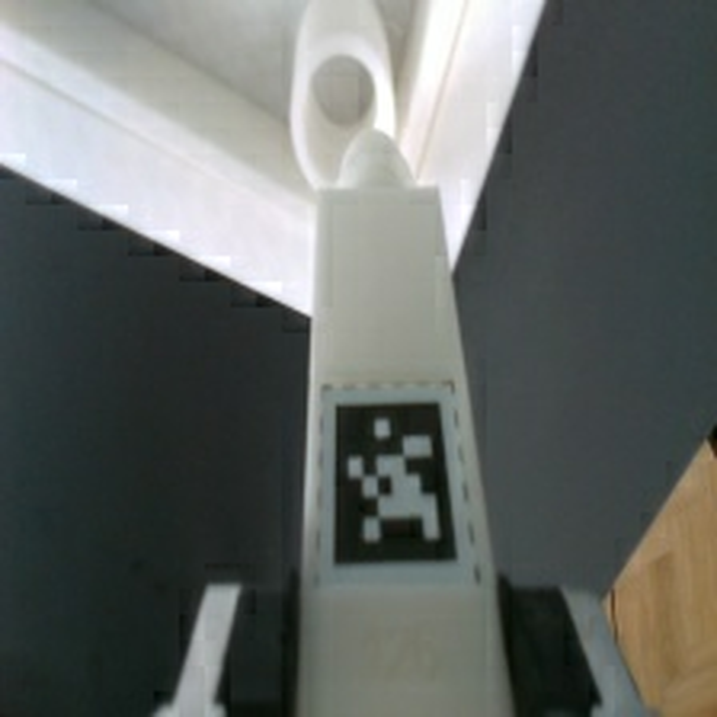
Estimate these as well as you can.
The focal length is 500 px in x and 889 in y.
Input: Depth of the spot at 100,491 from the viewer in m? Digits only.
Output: 0.259
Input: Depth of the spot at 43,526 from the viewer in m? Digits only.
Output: 0.268
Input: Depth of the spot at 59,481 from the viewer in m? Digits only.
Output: 0.255
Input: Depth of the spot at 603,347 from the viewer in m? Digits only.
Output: 0.234
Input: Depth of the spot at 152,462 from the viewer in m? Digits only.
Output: 0.252
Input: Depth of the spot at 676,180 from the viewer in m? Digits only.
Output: 0.203
